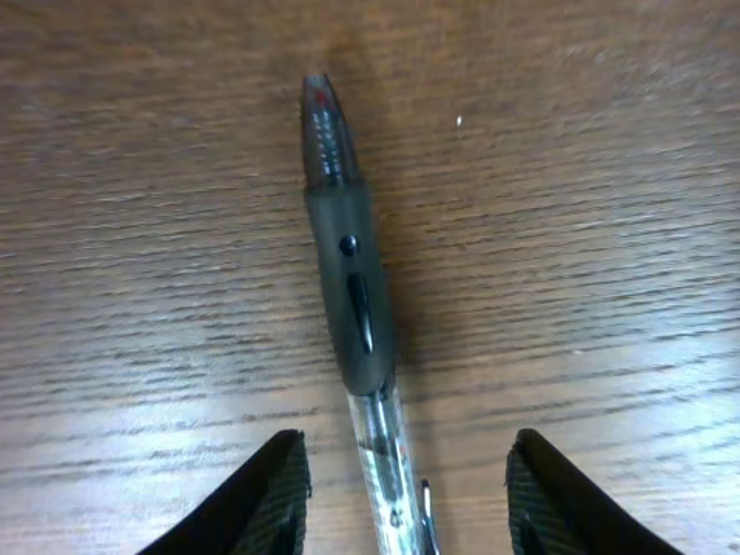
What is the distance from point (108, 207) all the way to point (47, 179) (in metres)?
0.011

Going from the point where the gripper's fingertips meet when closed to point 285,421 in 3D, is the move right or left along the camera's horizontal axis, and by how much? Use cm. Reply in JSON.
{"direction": "left", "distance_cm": 2.7}

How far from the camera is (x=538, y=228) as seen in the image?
91 millimetres

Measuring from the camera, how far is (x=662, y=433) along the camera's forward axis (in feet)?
0.349

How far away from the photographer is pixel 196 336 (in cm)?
10.7

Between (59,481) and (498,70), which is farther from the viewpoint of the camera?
(59,481)

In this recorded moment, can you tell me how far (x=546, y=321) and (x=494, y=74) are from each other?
0.048 meters

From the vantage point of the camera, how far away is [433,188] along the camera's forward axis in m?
0.090

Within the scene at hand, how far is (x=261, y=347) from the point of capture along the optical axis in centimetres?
10.7

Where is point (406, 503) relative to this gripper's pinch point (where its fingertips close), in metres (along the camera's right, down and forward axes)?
(0.000, 0.017, 0.017)

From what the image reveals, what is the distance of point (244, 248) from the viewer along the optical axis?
3.88 inches

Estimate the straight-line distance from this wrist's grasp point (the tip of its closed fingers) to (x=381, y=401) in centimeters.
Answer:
1.2

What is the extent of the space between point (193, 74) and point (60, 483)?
10.3 centimetres

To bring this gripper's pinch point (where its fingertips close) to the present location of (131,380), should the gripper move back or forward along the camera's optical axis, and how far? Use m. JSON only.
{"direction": "forward", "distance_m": 0.018}

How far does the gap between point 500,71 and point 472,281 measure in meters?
0.038

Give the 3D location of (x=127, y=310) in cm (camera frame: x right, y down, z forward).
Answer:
(-4.9, 0.7, 10.6)

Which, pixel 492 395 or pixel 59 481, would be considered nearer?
pixel 492 395

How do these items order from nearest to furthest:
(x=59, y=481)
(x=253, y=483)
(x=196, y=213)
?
(x=253, y=483) < (x=196, y=213) < (x=59, y=481)

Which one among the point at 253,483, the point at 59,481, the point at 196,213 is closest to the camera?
the point at 253,483

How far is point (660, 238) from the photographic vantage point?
0.089 metres

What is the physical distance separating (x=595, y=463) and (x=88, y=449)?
118 mm

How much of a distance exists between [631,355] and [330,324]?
0.062 m

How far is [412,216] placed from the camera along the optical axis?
0.304 feet

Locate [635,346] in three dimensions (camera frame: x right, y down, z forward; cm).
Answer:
(5.5, 1.4, 9.8)

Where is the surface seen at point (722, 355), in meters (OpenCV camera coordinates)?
(0.074, 0.016, 0.097)

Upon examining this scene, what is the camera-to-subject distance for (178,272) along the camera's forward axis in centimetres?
10.2
